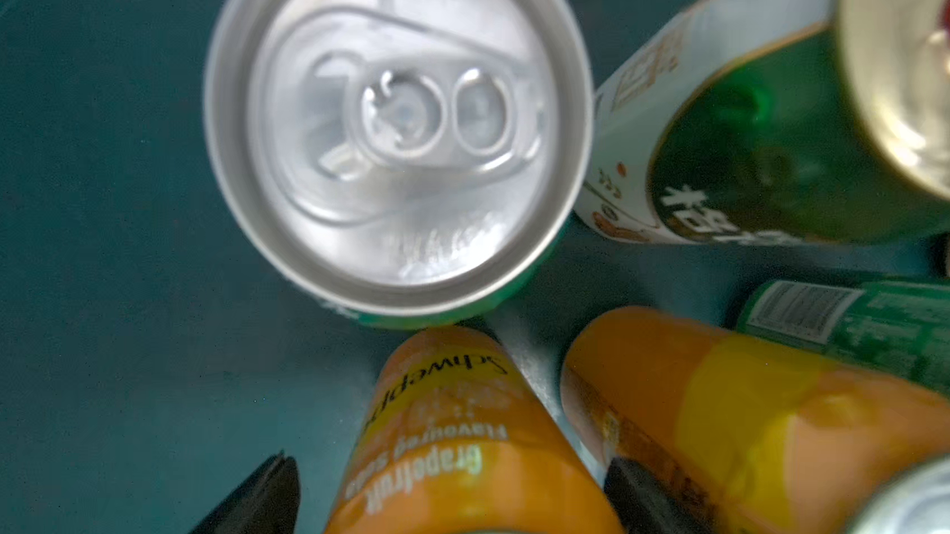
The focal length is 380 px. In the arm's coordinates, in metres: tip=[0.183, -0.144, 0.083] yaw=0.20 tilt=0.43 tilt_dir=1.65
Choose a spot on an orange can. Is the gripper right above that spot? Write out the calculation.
Orange can: at (474, 522)
Going straight down, the gripper lands at: (451, 480)
Error right in the image ≈ 0.003 m
Error up in the image ≈ 0.013 m (measured parallel to the ground, though from here the point appears below the landing spot)
Image right, in the arm's axes = (cos(yaw), sin(yaw)) = (cos(0.20), sin(0.20)) = (0.980, 0.199)
Image up, in the arm's axes = (-sin(yaw), cos(yaw)) = (-0.199, 0.980)
Move = error right * image right + error up * image up = 0.003 * (0.980, 0.199) + 0.013 * (-0.199, 0.980) = (0.000, 0.013) m
Goal = tip + move = (0.183, -0.144) + (0.000, 0.013) = (0.183, -0.131) m
Length of the move = sqrt(0.000^2 + 0.013^2) = 0.013 m
Lined up (within 0.02 m)? 0.013 < 0.02, so yes
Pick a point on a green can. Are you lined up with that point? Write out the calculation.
Green can: at (797, 119)
Going straight down, the gripper lands at: (451, 480)
Error right in the image ≈ 0.058 m
Error up in the image ≈ 0.075 m
Image right, in the arm's axes = (cos(yaw), sin(yaw)) = (cos(0.20), sin(0.20)) = (0.980, 0.199)
Image up, in the arm's axes = (-sin(yaw), cos(yaw)) = (-0.199, 0.980)
Move = error right * image right + error up * image up = 0.058 * (0.980, 0.199) + 0.075 * (-0.199, 0.980) = (0.042, 0.085) m
Goal = tip + move = (0.183, -0.144) + (0.042, 0.085) = (0.225, -0.059) m
Length of the move = sqrt(0.042^2 + 0.085^2) = 0.095 m
Lined up (within 0.02 m)? 0.095 >= 0.02, so no
